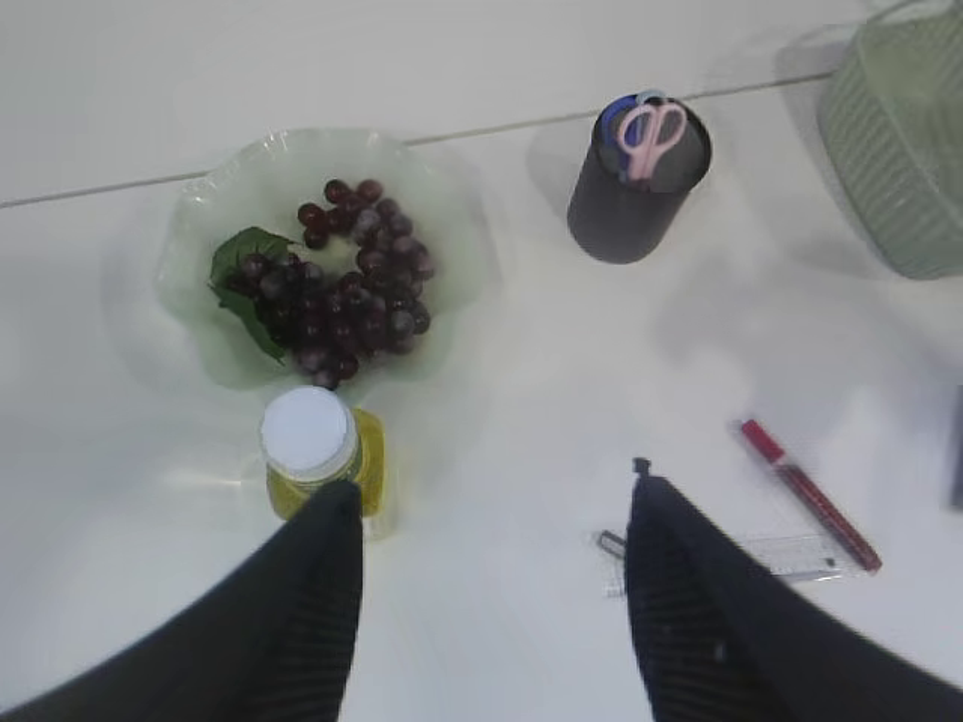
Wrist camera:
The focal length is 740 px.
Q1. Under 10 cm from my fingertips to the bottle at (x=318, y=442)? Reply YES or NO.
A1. NO

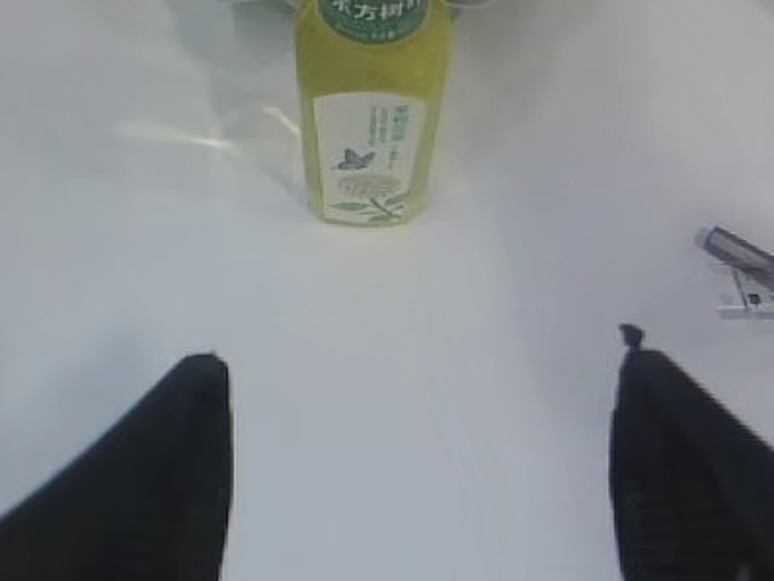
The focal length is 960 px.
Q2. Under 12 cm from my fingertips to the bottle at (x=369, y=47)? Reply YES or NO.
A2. NO

